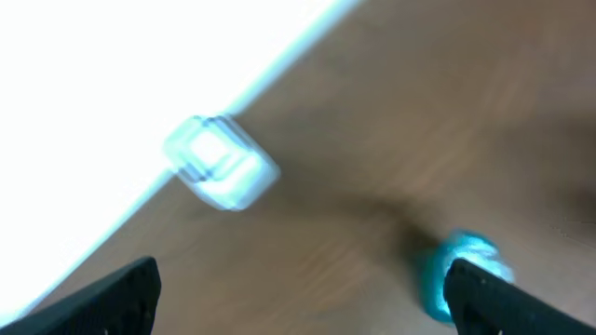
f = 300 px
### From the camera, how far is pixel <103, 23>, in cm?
33.7 centimeters

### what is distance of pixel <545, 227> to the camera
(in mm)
329 millimeters

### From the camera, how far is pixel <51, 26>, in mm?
312 millimeters

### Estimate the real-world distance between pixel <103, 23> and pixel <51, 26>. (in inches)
1.9 inches

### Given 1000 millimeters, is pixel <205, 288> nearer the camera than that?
Yes

